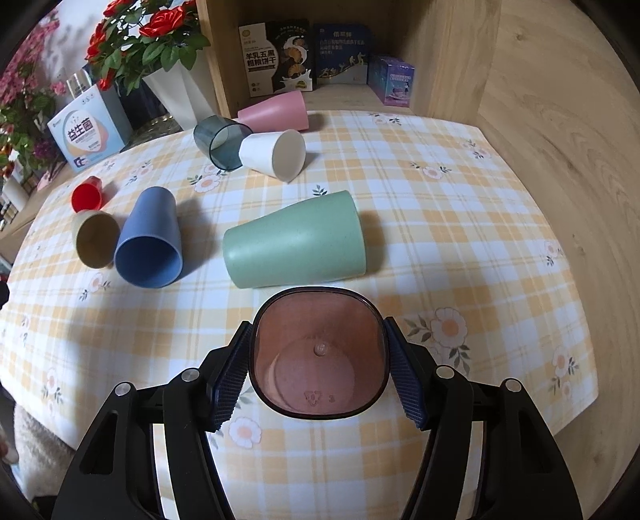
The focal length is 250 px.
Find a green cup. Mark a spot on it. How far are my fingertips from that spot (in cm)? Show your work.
Where the fingertips would meet: pixel (317, 334), depth: about 12.9 cm
Green cup: pixel (312, 241), depth: about 17.7 cm
Ahead = object depth - fingertip depth = 17.7 - 12.9 = 4.8 cm
Right of the fingertips: about -0.4 cm
Down from the fingertips: about -5.5 cm
Total distance = sqrt(ahead^2 + right^2 + down^2) = sqrt(4.8^2 + (-0.4)^2 + (-5.5)^2) = 7.3 cm
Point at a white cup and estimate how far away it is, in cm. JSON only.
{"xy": [276, 154], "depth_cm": 26.0}
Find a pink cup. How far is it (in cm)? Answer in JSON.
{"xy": [283, 113], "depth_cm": 32.6}
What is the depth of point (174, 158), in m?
0.363
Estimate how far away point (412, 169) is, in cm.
31.5
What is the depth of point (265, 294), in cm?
22.1
